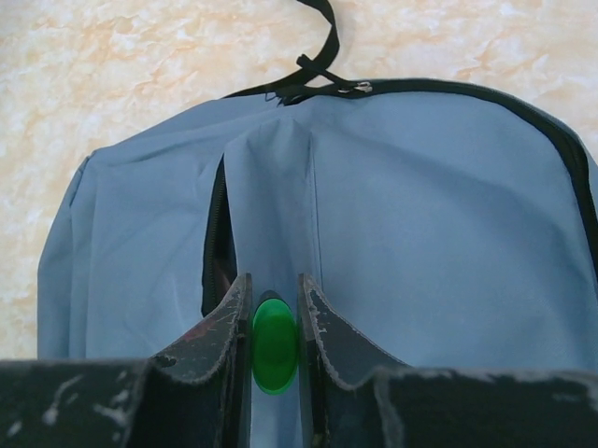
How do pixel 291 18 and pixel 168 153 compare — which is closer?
pixel 168 153

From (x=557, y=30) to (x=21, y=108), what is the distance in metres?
0.606

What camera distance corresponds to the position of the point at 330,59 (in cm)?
41.4

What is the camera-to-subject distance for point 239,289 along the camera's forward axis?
123mm

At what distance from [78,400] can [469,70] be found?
42.5cm

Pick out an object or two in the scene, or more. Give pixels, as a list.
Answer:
- dark zip slit (215,234)

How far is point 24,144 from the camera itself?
1.580 feet

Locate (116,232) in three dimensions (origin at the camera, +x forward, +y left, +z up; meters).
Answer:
(0.298, 0.137, -0.007)

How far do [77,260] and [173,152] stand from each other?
0.128 m

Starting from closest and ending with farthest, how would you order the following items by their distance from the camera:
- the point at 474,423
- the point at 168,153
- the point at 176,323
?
the point at 474,423
the point at 176,323
the point at 168,153

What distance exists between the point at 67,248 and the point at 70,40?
329 millimetres

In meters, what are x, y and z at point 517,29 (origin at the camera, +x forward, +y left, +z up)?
(0.385, -0.206, 0.185)

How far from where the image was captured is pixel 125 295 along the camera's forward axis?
10.91 inches

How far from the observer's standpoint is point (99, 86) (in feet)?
1.579

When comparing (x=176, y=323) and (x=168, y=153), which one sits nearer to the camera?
(x=176, y=323)

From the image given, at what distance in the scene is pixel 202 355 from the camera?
0.077 m

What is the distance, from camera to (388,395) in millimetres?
35

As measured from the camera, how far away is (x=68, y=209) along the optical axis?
0.346 m
